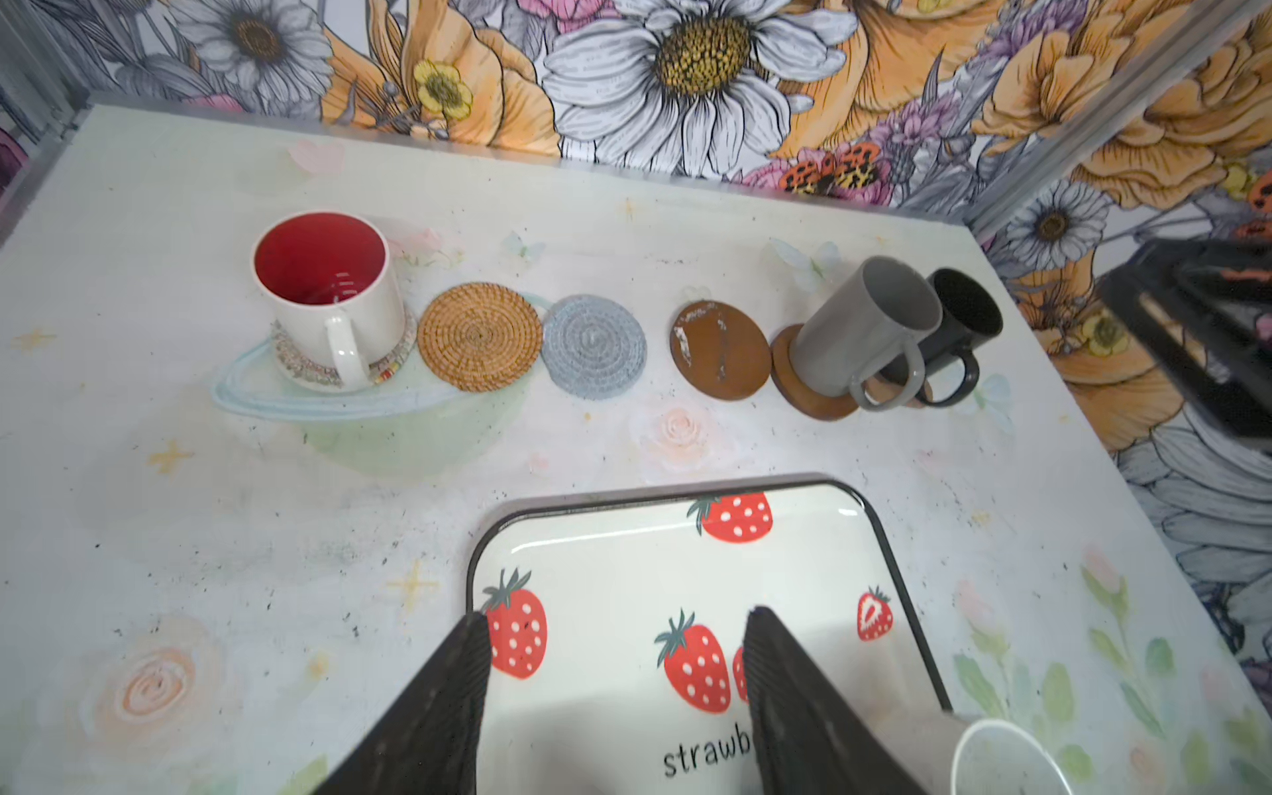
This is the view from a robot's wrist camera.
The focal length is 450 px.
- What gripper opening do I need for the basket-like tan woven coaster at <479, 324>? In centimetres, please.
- 10.7 centimetres
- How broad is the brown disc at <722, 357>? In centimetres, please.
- 10.9 centimetres
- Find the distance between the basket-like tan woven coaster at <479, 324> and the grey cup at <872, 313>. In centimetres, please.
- 34.4 centimetres
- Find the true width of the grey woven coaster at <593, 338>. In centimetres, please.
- 10.0 centimetres
